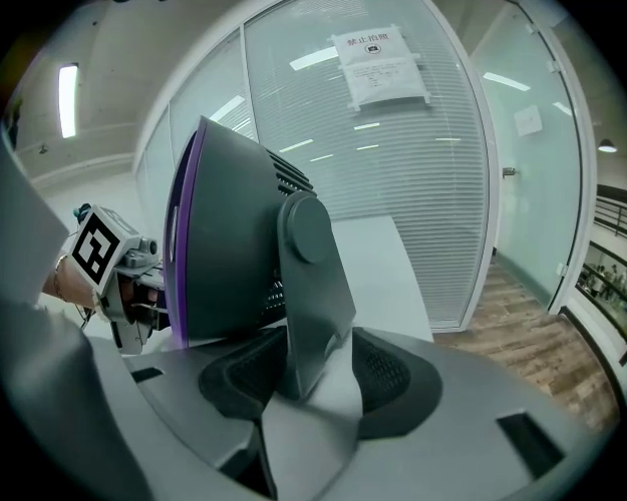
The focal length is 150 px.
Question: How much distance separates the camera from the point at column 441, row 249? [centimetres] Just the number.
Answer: 58.9

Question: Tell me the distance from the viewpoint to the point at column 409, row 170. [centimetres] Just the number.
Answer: 53.9

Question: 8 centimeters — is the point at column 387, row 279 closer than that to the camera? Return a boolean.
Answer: false

